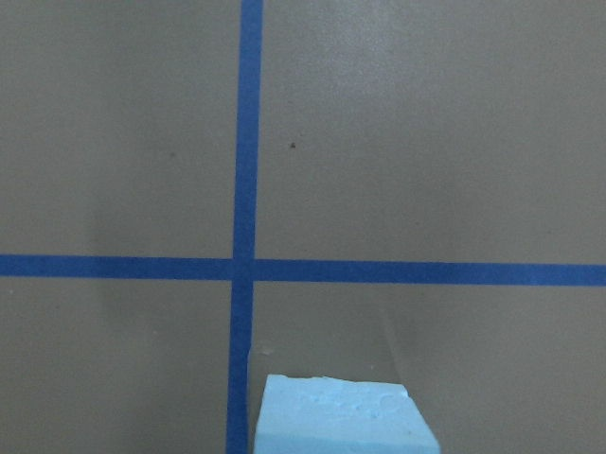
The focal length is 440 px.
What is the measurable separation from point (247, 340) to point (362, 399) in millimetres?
56

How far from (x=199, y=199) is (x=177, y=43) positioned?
0.232ft

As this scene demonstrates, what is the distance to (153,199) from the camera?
0.647ft

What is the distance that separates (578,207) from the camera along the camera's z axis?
0.200 meters

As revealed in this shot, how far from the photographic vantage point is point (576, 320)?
0.201 meters

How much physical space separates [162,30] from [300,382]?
169mm

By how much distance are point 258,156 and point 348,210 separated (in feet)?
0.156

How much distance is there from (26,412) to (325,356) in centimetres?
13.8

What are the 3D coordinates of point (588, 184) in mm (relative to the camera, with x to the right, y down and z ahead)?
(131, -19, 200)

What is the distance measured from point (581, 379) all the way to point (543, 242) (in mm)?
66

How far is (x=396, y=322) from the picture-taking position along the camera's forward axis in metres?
0.199

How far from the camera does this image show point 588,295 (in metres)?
0.201

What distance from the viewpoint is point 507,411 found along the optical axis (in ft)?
0.658

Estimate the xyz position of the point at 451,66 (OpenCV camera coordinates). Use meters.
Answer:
(0.067, -0.072, 0.199)

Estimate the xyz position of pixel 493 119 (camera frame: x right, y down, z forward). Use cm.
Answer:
(8.7, -4.8, 19.9)

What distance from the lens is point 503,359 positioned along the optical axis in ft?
0.657

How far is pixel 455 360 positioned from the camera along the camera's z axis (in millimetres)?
200

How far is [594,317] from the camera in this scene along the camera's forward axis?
0.201 metres
